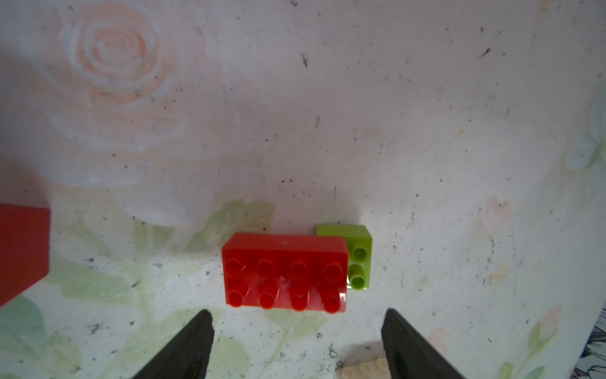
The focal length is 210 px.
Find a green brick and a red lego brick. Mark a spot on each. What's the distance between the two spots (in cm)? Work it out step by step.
Green brick: pixel (358, 238), depth ~ 12.1 cm
Red lego brick: pixel (281, 271), depth ~ 10.9 cm
Offset in the image plane ~ 4.5 cm
Depth offset = 12.1 - 10.9 = 1.2 cm
Total distance = sqrt(offset in the image plane**2 + depth offset**2) = sqrt(4.5**2 + 1.2**2) = 4.7 cm
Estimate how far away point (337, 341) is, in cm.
16.8
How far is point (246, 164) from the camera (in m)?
0.120
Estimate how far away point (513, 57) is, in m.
0.157
